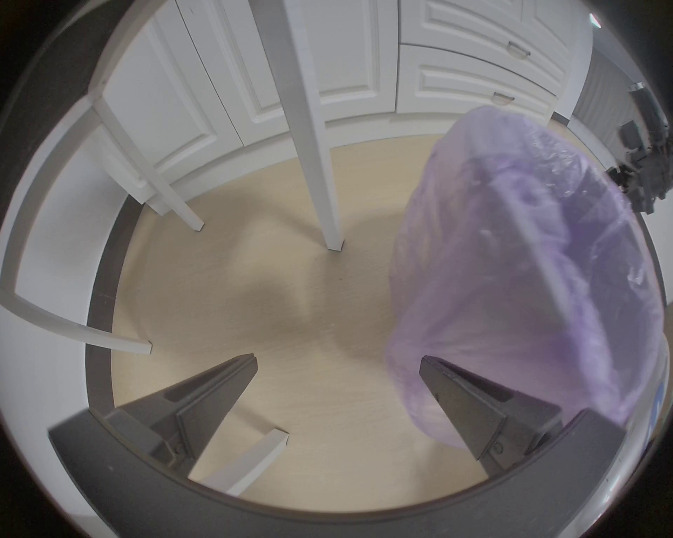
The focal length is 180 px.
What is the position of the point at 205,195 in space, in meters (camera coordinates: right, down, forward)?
(-0.397, -0.224, 0.455)

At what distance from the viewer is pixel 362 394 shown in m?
0.226

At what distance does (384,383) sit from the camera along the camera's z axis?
22.9 cm

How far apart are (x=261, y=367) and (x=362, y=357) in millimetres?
159

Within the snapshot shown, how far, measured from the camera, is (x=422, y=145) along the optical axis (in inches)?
17.02

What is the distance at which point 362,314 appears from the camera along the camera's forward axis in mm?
273

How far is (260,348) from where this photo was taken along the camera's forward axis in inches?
10.50

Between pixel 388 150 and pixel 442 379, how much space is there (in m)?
0.530

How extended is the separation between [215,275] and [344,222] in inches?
11.26

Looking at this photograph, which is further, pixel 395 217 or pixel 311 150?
pixel 395 217

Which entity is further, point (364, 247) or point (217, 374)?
point (364, 247)

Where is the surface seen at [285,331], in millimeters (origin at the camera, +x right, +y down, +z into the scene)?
(-80, 98, 275)

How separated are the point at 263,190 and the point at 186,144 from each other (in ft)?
0.785

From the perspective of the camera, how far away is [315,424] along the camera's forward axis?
214mm

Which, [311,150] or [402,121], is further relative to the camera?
[402,121]

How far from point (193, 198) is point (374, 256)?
22.77 inches

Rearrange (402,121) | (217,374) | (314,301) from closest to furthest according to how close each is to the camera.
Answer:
(217,374) → (314,301) → (402,121)

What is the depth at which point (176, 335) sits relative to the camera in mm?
290

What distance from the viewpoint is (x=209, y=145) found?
337 mm

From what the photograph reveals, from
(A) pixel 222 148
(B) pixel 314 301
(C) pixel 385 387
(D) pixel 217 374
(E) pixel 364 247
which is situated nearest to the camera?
(D) pixel 217 374

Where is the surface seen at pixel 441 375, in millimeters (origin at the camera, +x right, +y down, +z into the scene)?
(49, 49, 70)

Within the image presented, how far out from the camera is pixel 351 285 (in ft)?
0.961

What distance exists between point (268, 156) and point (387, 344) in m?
0.526
